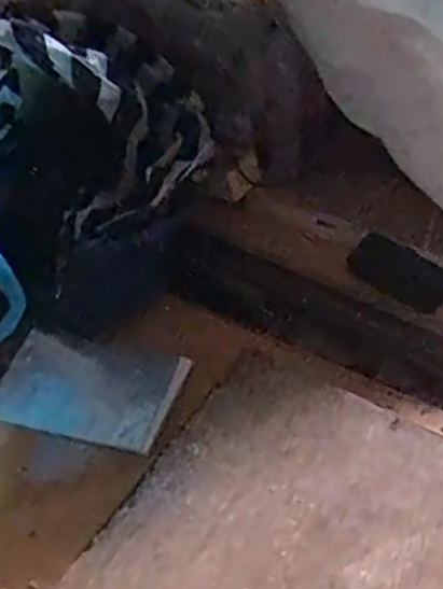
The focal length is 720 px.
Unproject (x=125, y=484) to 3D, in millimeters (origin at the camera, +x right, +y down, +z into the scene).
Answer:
(-87, 176, 677)

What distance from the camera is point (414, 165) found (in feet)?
2.482

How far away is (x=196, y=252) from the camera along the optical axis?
82.4 cm

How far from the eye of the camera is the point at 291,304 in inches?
32.24

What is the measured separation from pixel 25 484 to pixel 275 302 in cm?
32.5

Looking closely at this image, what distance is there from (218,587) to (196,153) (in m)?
0.446

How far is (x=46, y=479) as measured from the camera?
69.7 cm

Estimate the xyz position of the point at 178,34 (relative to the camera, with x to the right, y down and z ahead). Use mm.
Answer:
(-44, -281, 814)

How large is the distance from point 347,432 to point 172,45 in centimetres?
47.4

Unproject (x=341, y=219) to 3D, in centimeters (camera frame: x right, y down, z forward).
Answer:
(13.8, -8.6, 82.2)

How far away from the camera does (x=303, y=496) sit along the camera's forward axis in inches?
23.52

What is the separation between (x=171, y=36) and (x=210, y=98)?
8.1cm

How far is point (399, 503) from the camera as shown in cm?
57.9

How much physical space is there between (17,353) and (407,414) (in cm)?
42.2

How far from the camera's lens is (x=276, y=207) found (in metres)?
0.844

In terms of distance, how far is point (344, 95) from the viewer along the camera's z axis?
73.8 cm

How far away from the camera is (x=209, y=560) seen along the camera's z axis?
1.874 ft
